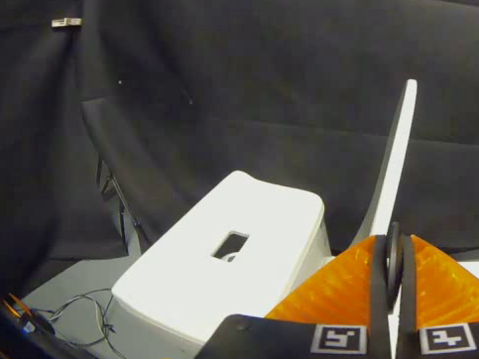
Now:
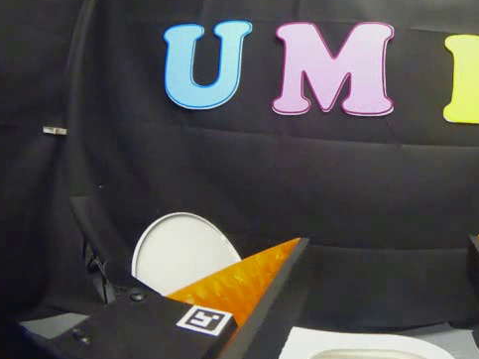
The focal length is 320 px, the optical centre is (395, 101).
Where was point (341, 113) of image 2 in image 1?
out of view
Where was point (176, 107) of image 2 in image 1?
out of view
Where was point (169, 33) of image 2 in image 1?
out of view
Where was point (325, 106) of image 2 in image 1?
out of view
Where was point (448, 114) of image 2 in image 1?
out of view
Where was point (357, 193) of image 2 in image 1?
[453, 70]
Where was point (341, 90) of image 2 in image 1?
out of view
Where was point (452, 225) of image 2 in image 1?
out of view
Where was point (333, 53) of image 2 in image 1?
out of view
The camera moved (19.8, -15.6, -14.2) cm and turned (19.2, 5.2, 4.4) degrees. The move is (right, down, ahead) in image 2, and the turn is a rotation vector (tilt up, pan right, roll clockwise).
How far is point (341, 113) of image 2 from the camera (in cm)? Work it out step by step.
Match in image 1: out of view, so can't triangulate
Depth by eye ~ 97.4 cm
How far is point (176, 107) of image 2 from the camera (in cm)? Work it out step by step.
Match in image 1: out of view, so can't triangulate
Depth by eye ~ 92.4 cm
